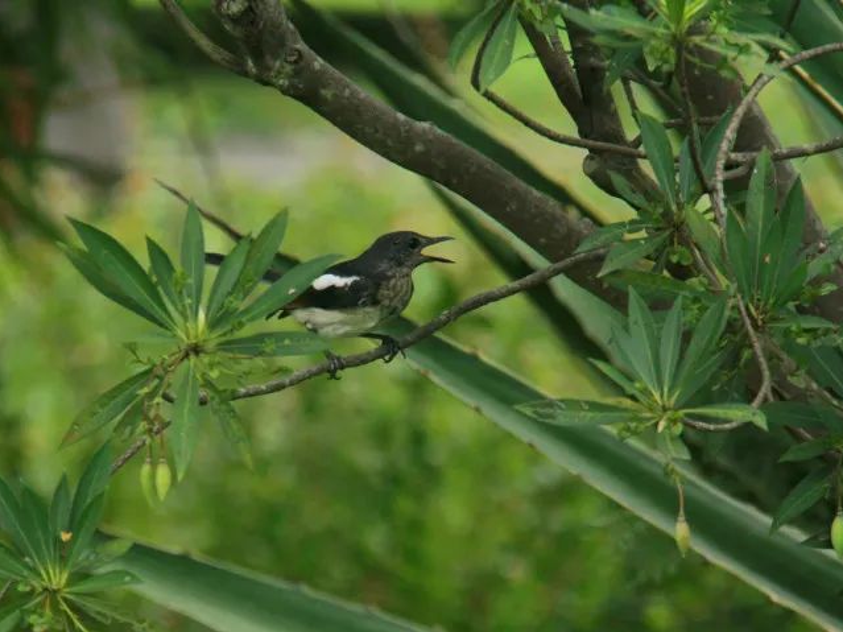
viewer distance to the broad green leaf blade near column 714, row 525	265 cm
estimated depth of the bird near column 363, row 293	217 cm
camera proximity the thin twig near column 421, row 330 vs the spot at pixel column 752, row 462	the thin twig near column 421, row 330
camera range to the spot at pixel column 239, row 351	192 cm
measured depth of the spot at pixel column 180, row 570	251 cm
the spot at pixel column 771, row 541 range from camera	266 cm
